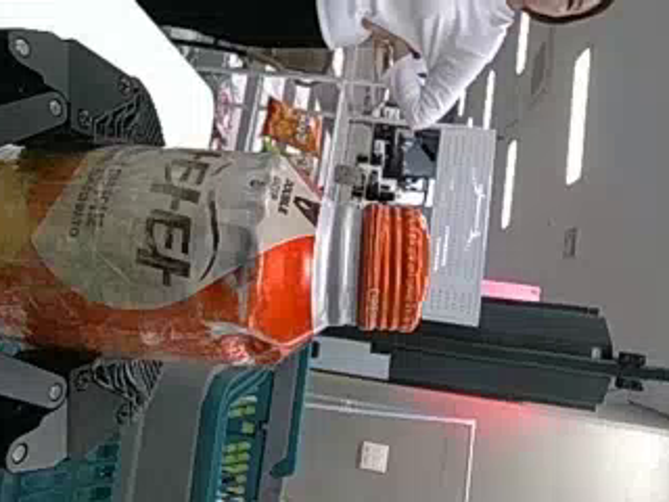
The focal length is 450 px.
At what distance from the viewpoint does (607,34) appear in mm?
4008

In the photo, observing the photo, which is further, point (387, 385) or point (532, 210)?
point (532, 210)

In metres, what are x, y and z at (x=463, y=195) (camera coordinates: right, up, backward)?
(0.449, 0.194, -1.588)

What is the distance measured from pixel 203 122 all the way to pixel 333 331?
3.075ft

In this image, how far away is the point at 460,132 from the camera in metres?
1.629

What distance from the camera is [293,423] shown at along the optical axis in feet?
1.782

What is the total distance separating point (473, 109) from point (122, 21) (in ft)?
25.546

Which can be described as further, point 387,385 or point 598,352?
point 387,385

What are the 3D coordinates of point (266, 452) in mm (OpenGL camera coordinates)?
(-82, -242, -542)

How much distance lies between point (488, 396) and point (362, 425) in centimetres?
84.1

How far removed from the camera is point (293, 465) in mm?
541

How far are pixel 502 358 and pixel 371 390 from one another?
36.33 inches

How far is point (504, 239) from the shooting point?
19.804ft

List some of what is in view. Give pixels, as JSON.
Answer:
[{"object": "orange cap", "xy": [394, 266]}]

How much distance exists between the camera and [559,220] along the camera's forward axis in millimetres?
4405

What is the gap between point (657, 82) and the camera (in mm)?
3092

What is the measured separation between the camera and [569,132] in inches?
176.28

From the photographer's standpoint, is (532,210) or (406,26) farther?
(532,210)
